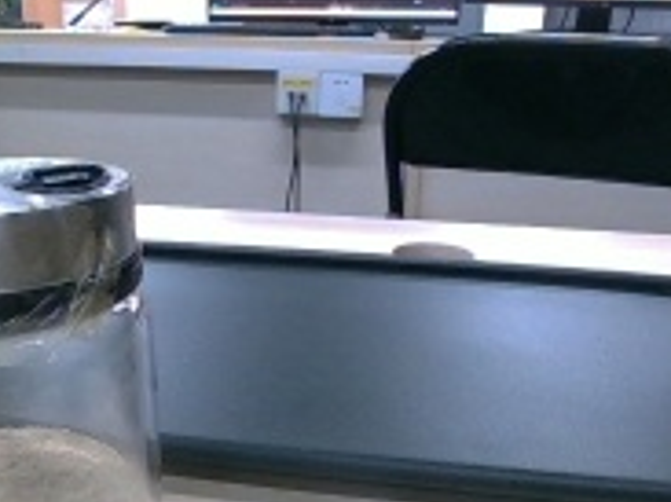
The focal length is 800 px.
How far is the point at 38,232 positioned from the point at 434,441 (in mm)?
178

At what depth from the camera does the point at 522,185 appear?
170.4cm

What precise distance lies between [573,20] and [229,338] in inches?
69.32

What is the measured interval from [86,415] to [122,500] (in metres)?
0.025

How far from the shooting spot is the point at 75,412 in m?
0.148

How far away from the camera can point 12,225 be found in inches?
5.20

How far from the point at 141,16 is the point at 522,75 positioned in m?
1.435

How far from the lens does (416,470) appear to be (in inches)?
10.12

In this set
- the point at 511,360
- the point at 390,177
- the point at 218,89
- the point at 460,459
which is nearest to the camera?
the point at 460,459

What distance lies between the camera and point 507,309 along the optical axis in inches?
15.82

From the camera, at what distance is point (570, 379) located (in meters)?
0.328

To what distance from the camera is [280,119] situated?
1715 millimetres

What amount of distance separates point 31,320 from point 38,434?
23mm

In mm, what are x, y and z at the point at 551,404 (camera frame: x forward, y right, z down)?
(306, 82, 59)

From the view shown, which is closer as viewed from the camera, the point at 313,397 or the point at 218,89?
the point at 313,397

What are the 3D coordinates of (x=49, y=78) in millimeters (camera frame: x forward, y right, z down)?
(1748, -639, -383)

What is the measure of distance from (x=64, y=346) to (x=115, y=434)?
2.5cm

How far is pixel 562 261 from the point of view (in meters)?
0.505

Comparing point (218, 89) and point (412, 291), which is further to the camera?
point (218, 89)

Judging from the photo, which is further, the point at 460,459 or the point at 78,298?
the point at 460,459

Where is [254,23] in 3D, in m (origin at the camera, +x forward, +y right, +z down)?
(2.008, -0.206, -0.568)

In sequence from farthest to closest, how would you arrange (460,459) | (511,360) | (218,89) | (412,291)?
1. (218,89)
2. (412,291)
3. (511,360)
4. (460,459)

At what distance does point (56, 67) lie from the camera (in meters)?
1.740
